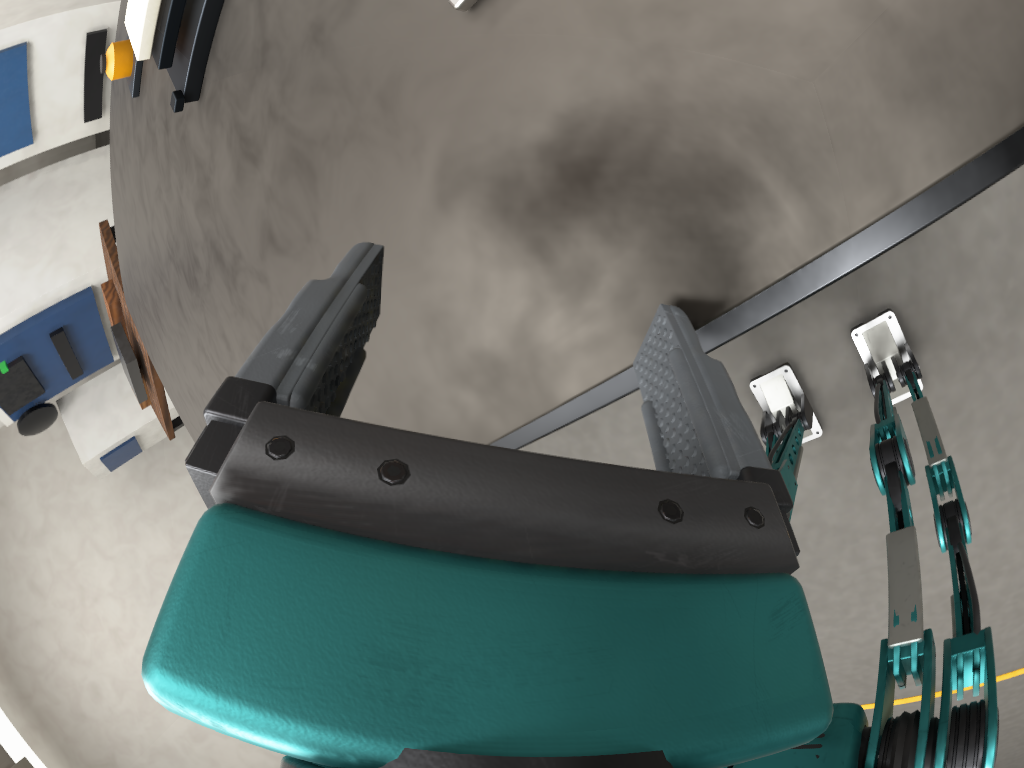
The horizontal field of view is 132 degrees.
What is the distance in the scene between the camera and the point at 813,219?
109 millimetres

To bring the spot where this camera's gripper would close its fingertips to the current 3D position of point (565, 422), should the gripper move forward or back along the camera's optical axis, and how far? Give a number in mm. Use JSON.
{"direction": "forward", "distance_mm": 82}

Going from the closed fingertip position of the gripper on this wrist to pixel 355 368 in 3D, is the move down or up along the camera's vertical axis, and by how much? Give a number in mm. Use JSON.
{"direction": "down", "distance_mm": 22}

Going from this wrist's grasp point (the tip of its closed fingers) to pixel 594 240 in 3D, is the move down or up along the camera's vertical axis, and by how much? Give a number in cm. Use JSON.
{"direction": "up", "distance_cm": 2.6}

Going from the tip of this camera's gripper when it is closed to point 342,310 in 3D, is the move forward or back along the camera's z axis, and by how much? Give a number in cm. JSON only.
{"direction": "back", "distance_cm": 4.6}

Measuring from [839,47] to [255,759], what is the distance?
7.190m

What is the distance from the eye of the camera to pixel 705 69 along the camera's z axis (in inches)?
4.13

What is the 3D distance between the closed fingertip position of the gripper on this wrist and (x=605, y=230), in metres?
0.043

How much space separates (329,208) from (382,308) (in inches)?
2.74

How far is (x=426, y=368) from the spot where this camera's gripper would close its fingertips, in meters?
0.109

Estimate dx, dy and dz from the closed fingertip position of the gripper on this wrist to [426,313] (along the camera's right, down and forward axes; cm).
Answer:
(-4.6, -1.0, 7.5)

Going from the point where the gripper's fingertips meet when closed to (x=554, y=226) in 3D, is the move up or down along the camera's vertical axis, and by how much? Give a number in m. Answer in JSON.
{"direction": "up", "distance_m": 0.034}

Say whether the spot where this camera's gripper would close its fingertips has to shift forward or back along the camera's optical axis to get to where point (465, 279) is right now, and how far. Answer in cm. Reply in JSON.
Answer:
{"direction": "forward", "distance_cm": 4.9}

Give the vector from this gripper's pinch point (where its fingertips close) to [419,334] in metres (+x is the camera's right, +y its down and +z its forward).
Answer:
(-0.052, 0.000, 0.086)

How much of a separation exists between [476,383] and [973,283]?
1.038m

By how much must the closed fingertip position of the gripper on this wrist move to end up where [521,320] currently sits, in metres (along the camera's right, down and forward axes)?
(0.002, -0.001, 0.042)

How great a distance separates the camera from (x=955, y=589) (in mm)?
284

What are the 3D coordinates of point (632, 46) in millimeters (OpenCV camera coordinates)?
(39, -110, 113)

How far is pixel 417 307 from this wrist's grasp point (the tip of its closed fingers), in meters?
0.093

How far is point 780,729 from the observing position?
39mm
